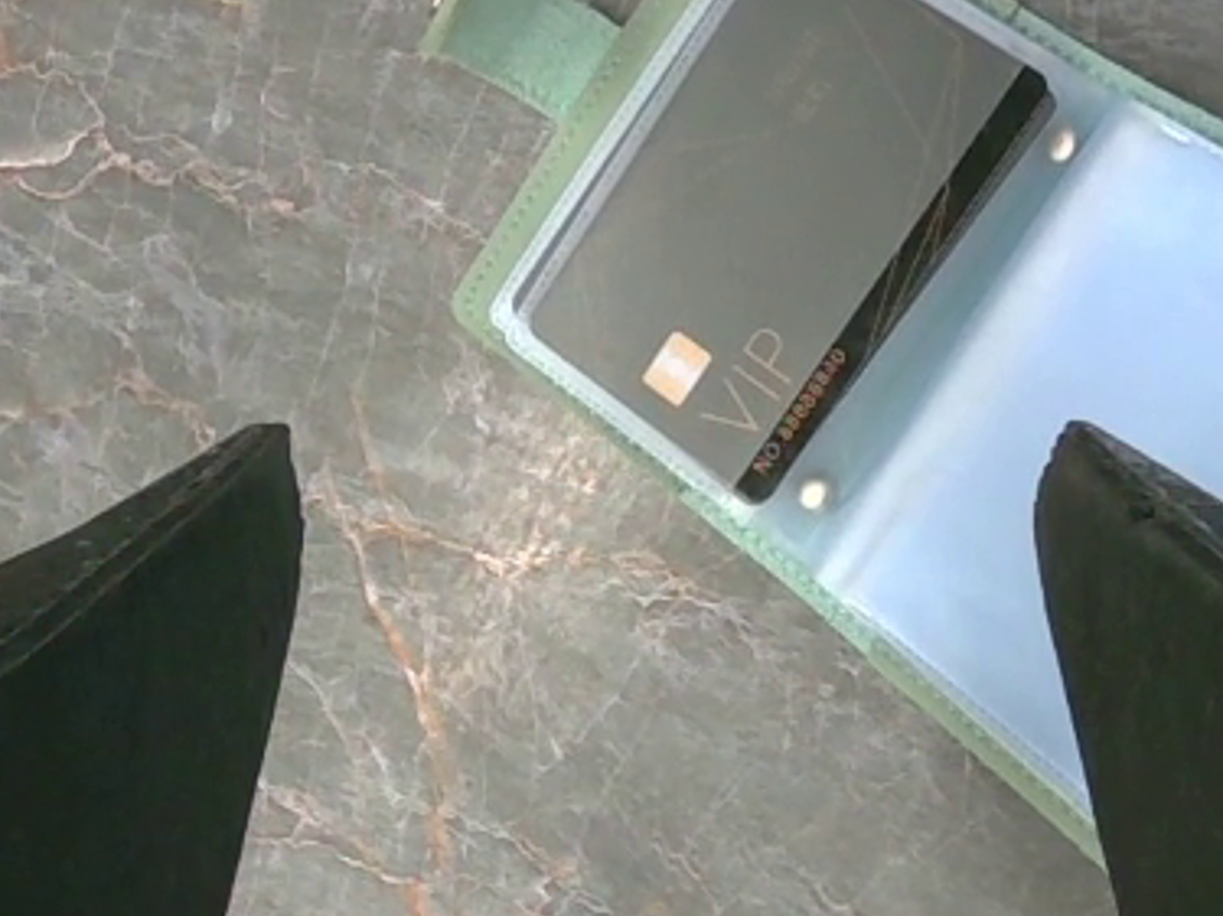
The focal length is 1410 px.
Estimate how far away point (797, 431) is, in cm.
23.7
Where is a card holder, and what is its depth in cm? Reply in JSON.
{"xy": [905, 555], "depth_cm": 23.0}
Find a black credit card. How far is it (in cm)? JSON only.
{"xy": [741, 262], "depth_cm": 24.1}
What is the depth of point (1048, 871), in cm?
23.0
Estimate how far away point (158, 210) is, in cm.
29.7
